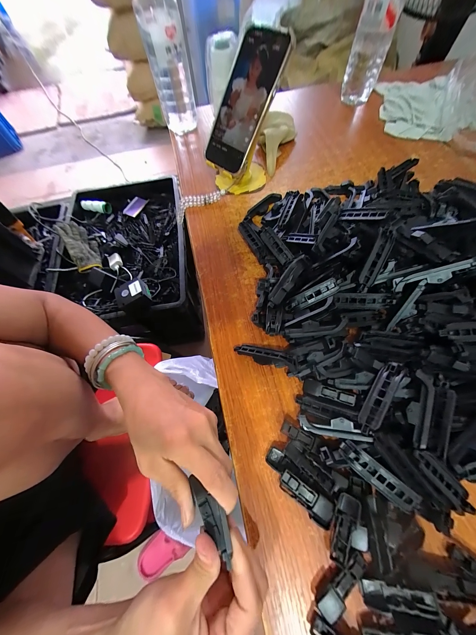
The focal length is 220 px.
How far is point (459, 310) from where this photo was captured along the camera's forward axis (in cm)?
22.2

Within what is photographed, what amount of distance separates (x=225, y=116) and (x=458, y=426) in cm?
50.0

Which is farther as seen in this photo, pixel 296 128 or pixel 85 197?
pixel 85 197

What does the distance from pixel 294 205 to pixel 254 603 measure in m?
0.411

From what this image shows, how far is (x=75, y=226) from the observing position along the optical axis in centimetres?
77.3

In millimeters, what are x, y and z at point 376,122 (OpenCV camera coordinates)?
(296, -416, 475)

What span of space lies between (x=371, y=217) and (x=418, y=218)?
2.07 inches

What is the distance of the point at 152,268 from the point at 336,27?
3.055 feet

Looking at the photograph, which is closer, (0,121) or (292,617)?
(292,617)

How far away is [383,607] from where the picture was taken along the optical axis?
0.565 ft

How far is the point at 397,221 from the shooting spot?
0.841 ft

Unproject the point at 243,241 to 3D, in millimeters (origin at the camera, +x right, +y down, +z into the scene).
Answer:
(8, -118, 347)

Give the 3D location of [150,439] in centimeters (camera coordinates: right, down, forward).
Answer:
(-6.8, 9.6, 17.5)

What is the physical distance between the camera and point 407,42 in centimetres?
93.5

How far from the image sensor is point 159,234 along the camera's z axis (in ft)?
2.635

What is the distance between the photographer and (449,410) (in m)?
0.203

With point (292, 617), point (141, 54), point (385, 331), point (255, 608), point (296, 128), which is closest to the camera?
point (255, 608)

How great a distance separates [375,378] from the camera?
0.735ft

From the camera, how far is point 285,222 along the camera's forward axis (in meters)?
0.330

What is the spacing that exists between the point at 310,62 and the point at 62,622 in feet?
3.963

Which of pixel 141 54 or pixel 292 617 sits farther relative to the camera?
pixel 141 54

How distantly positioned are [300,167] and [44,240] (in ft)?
3.040

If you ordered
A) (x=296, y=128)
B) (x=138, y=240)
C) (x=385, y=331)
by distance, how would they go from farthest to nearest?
(x=138, y=240)
(x=296, y=128)
(x=385, y=331)
